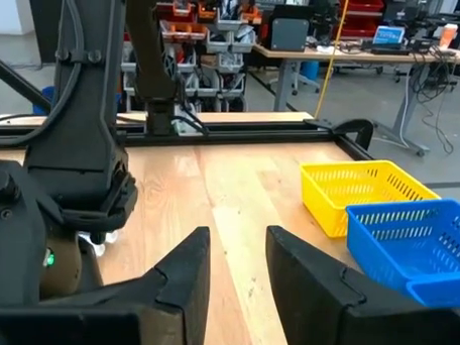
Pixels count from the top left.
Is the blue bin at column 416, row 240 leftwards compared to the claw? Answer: No.
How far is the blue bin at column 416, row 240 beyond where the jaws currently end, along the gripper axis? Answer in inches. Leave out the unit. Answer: 10.5
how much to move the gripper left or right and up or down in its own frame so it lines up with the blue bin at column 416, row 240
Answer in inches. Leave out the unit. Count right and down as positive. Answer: (10.2, 6.2)
